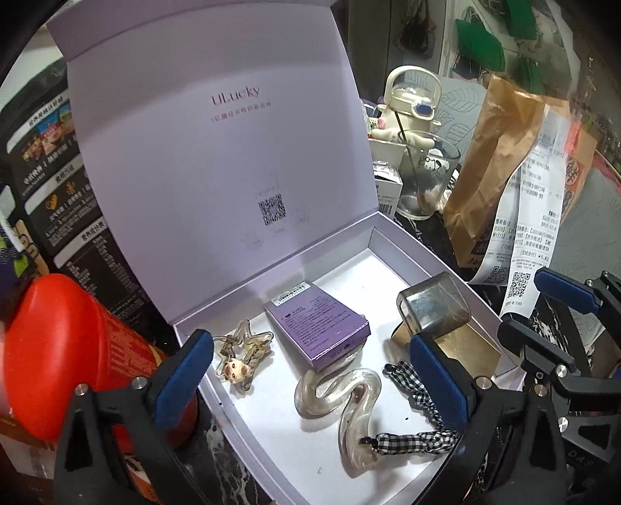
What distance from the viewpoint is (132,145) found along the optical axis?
102mm

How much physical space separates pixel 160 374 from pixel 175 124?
137mm

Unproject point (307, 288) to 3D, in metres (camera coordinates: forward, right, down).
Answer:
(0.220, -0.002, 0.023)

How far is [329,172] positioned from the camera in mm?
186

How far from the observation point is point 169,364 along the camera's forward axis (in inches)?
2.97

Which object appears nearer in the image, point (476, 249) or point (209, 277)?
point (209, 277)

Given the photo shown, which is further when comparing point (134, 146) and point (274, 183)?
point (274, 183)

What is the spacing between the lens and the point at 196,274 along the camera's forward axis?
0.16 m

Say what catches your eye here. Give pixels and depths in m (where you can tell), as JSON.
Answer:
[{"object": "smoky cap", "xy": [435, 303], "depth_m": 0.150}, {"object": "gingham bow", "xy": [411, 439], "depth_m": 0.116}, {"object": "purple carton", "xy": [316, 328], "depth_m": 0.170}, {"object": "wavy clear clip", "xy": [342, 400]}, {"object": "star-shaped clip", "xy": [243, 357], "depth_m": 0.172}]

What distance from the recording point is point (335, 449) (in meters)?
0.15

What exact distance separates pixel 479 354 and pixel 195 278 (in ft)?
0.78

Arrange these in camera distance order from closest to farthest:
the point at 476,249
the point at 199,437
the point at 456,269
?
the point at 199,437 → the point at 476,249 → the point at 456,269

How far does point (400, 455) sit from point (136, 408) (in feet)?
0.63

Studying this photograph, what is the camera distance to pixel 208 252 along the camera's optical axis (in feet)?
0.51

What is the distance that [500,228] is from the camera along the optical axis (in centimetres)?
18.1

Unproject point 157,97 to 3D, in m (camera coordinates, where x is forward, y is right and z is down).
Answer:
(0.098, -0.094, -0.102)

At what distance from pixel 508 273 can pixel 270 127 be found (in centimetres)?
28.3

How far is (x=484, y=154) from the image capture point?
18.7 cm
